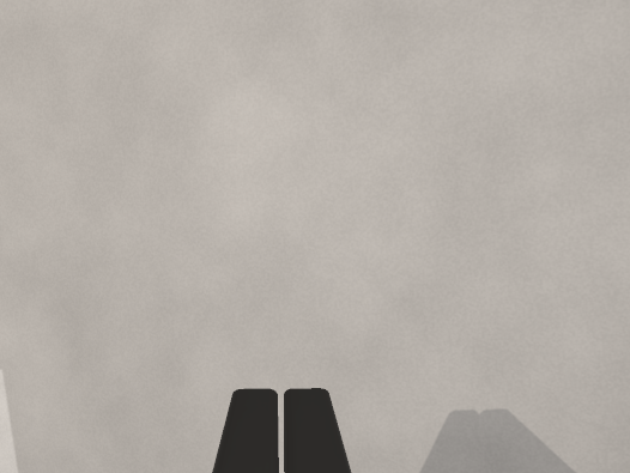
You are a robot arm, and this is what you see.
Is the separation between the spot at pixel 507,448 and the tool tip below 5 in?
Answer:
yes
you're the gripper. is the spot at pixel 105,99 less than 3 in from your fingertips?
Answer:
no
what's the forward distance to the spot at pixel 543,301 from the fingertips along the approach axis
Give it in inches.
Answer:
1.9 in
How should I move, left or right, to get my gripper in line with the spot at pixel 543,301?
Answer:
right
